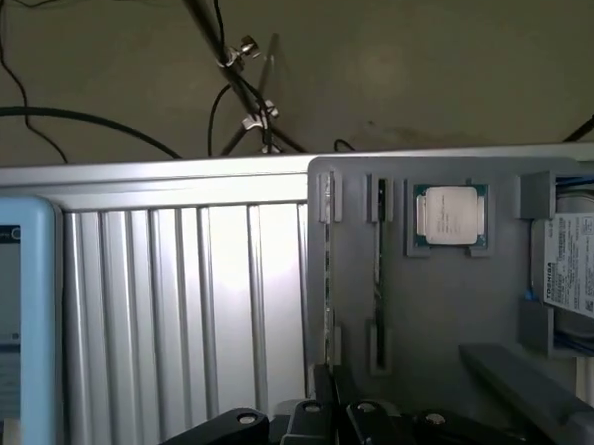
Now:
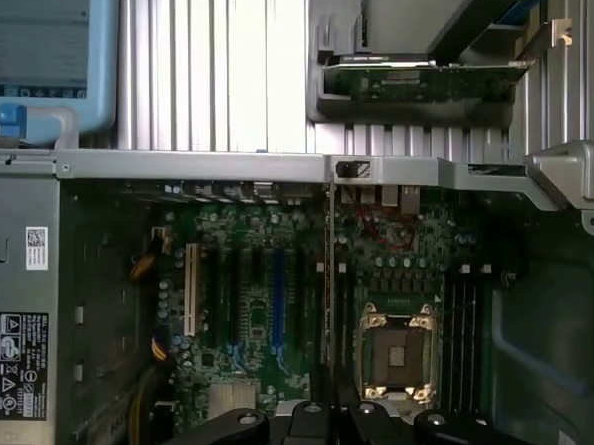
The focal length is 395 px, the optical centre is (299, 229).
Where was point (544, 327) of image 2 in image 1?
out of view
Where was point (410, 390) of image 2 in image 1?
out of view
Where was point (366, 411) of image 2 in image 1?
on the gripper
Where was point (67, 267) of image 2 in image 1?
out of view
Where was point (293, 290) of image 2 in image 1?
out of view
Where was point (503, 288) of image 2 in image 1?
out of view
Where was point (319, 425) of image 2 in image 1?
on the gripper
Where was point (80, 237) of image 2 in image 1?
out of view
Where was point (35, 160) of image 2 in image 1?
out of view
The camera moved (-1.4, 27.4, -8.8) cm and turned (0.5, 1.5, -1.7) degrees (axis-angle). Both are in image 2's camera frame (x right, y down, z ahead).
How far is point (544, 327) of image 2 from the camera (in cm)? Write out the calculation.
Same point in image 1: out of view, so can't triangulate
Estimated depth ≈ 30.6 cm
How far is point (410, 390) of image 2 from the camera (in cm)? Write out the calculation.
Same point in image 1: out of view, so can't triangulate
Estimated depth ≈ 38.1 cm
